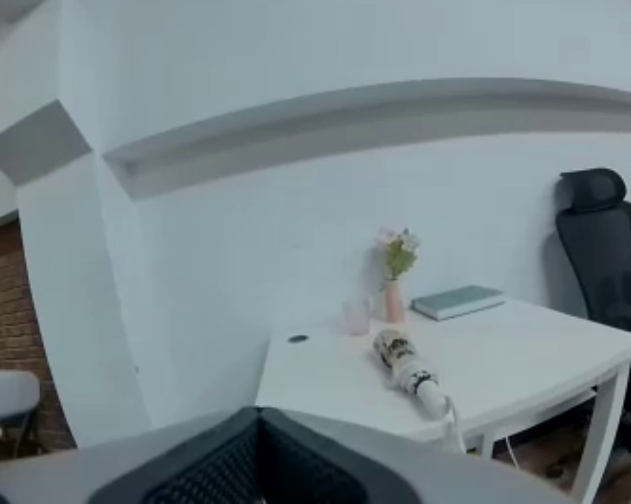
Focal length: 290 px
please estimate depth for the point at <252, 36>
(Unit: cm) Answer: 82.0 cm.
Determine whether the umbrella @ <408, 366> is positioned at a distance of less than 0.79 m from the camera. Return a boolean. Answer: True
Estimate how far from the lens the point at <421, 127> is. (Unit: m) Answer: 1.027 m.
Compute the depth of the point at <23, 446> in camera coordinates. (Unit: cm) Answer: 65.6 cm.
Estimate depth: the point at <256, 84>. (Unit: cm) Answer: 82.0 cm.
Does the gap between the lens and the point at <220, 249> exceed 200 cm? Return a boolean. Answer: False
